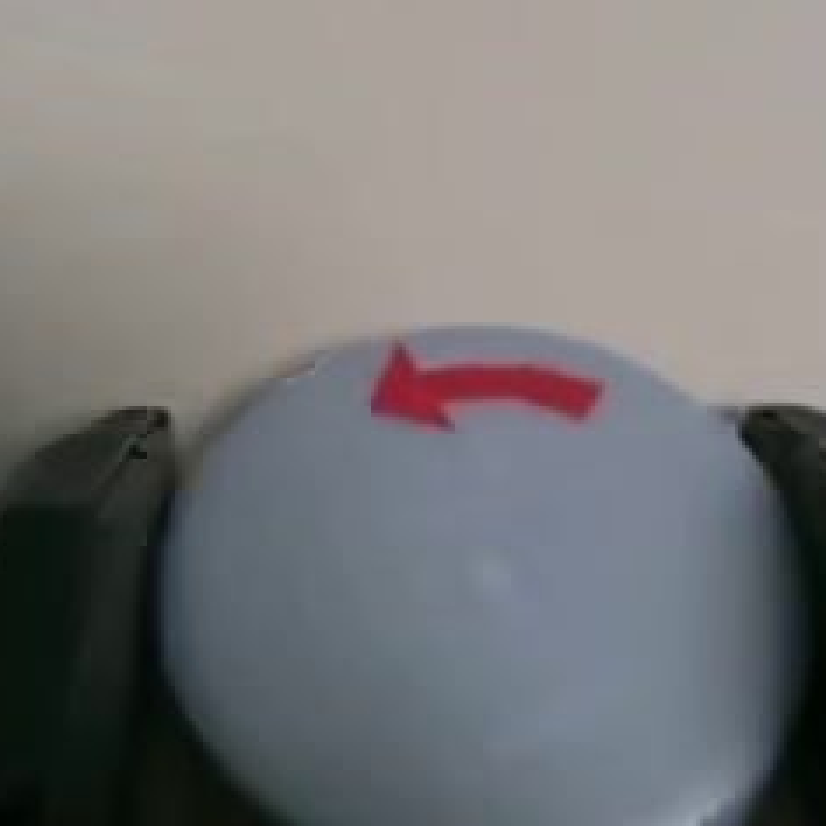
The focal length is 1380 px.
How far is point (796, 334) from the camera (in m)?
0.133
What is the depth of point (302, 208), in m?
0.136
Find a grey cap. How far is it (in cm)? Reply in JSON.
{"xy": [484, 596], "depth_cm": 10.1}
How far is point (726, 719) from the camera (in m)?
0.100
